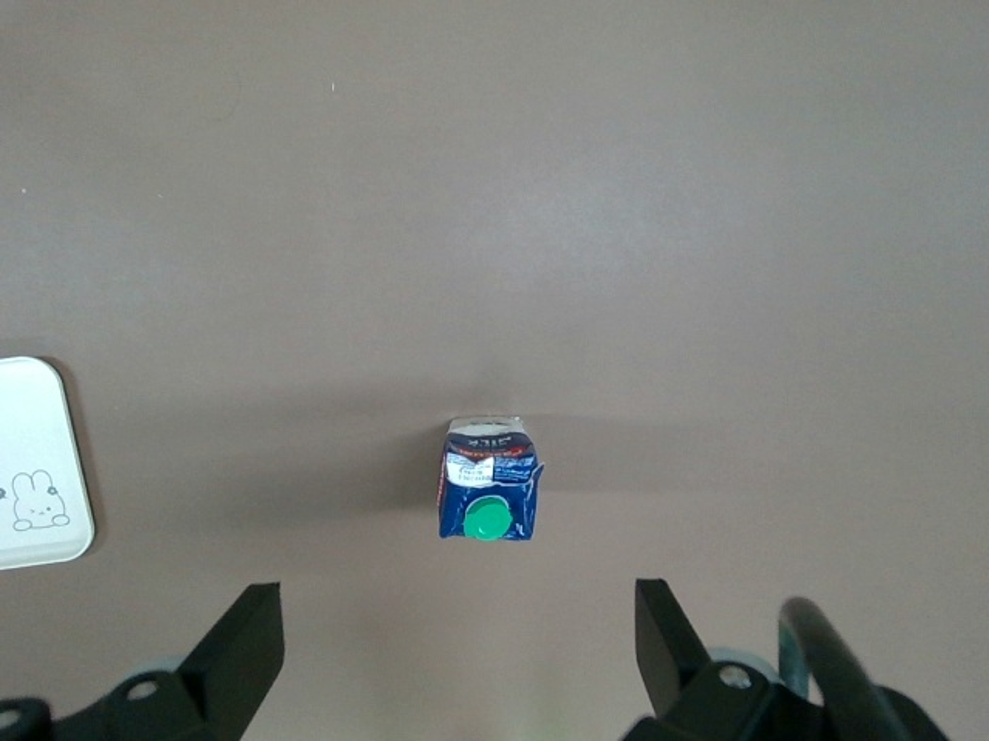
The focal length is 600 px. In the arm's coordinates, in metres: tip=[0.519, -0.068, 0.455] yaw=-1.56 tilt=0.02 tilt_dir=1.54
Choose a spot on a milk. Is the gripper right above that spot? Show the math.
Milk: at (490, 497)
Going straight down, the gripper lands at: (491, 379)
Offset right in the picture ≈ 0.002 m
Offset up in the picture ≈ -0.059 m
Picture right, in the arm's axes = (cos(yaw), sin(yaw)) = (cos(-1.56), sin(-1.56)) = (0.011, -1.000)
Picture up, in the arm's axes = (-sin(yaw), cos(yaw)) = (1.000, 0.011)
Move = offset right × picture right + offset up × picture up = 0.002 × (0.011, -1.000) + (-0.059) × (1.000, 0.011) = (-0.059, -0.003) m
New position = tip + move = (0.519, -0.068) + (-0.059, -0.003) = (0.460, -0.071) m
Distance to move = √((-0.059)² + (-0.003)²) = 0.059 m
Lined up (within 0.02 m)? 0.059 ≥ 0.02, so no
